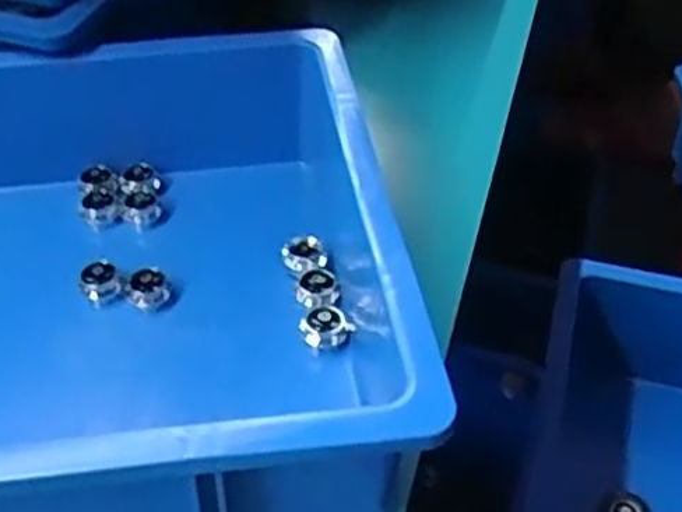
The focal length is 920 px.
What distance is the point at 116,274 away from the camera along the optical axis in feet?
1.67

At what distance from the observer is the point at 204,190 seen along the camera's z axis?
0.59 metres

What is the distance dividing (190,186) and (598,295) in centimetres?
34.7

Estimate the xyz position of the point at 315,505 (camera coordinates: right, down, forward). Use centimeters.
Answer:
(-1.2, 11.2, 41.3)

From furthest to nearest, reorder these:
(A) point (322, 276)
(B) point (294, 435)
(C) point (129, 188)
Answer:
(C) point (129, 188), (A) point (322, 276), (B) point (294, 435)

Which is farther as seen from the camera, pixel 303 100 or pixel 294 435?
pixel 303 100

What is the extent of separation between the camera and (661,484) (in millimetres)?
770

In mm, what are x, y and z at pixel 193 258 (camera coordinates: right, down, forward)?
(-87, 1, 543)

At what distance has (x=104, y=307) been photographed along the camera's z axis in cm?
50.7

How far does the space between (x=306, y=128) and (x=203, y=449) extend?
0.30 meters

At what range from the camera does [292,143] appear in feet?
1.98

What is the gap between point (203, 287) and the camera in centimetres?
52.3

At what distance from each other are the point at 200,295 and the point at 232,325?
0.089 ft

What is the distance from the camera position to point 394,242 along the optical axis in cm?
42.1

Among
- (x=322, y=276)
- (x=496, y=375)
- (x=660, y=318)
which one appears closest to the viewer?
(x=322, y=276)

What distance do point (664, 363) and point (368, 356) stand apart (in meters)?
0.38

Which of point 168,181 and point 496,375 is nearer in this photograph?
point 168,181

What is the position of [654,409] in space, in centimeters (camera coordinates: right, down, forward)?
(26.5, 12.9, 77.7)

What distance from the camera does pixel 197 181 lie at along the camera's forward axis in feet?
1.95

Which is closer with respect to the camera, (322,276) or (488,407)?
(322,276)

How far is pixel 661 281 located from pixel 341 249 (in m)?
0.32

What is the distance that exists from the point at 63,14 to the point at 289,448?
1.068 ft

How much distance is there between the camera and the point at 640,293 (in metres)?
0.72
